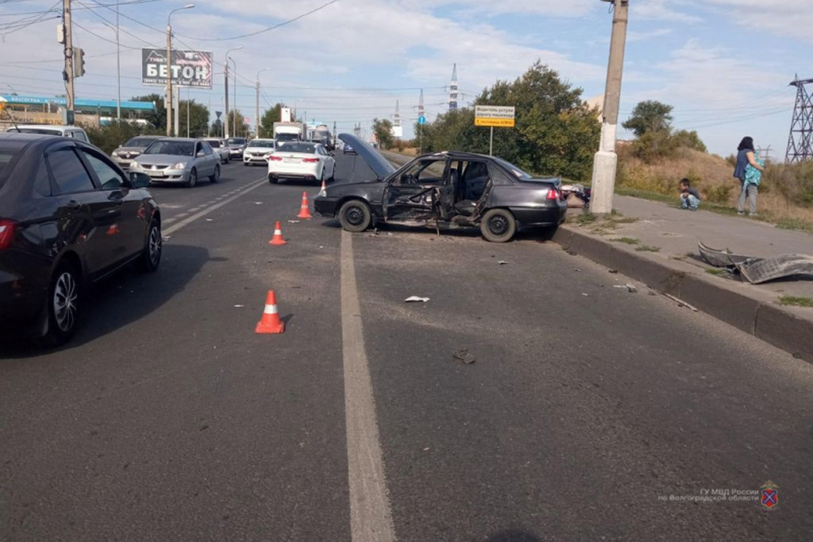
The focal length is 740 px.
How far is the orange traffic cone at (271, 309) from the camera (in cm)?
660.2
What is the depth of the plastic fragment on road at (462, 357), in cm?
605.5
